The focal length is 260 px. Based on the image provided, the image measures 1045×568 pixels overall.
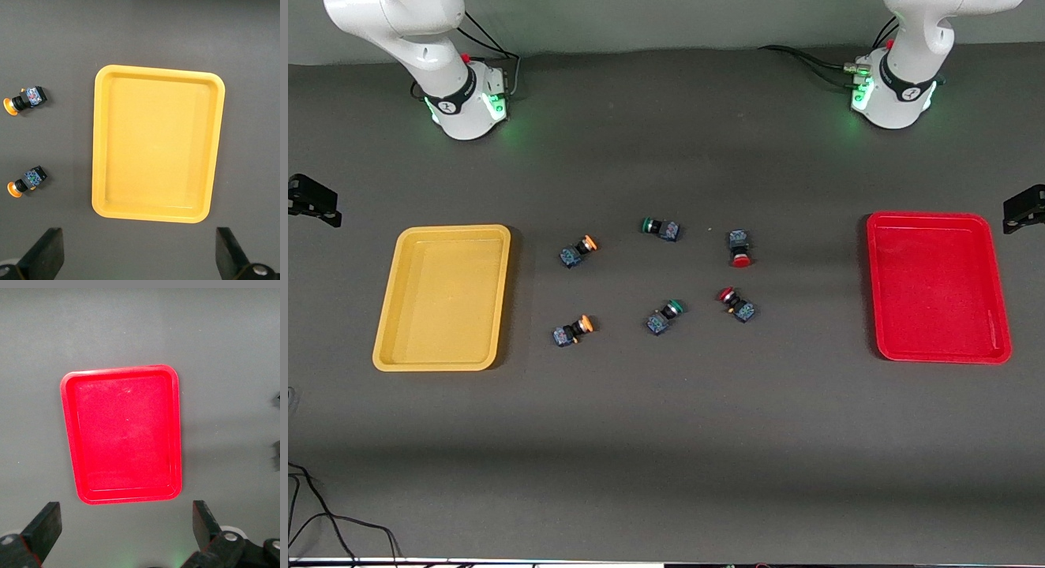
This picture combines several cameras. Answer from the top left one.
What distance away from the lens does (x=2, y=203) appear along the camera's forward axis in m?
0.63

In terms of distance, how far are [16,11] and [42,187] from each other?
1.251 feet

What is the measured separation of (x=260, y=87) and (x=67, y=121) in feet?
1.39

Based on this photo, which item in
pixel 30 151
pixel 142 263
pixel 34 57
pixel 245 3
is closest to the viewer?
pixel 245 3

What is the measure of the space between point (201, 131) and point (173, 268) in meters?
0.35

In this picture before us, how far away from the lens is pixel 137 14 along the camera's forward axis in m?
0.53

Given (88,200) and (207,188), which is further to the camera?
(88,200)

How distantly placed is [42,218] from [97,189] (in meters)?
0.17

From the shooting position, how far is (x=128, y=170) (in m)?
0.59

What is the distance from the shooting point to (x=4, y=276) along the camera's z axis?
10.4 cm

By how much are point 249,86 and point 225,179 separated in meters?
0.21

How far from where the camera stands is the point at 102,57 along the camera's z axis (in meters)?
0.55

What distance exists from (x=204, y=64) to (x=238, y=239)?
16.61 inches

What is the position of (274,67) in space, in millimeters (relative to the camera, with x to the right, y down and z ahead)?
(283, -152, 538)

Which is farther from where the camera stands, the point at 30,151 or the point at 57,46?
the point at 30,151

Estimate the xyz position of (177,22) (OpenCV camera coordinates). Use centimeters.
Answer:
(7.6, -23.9, 53.1)

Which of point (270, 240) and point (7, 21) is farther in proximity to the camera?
point (270, 240)

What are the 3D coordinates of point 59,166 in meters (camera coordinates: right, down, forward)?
(-0.185, 0.061, 0.606)

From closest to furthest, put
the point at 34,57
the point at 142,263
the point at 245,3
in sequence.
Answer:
1. the point at 245,3
2. the point at 34,57
3. the point at 142,263

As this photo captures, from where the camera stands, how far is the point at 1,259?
0.66 metres

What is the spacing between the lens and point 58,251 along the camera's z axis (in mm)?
147

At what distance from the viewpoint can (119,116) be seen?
22.55 inches

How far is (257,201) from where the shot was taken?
1.965ft
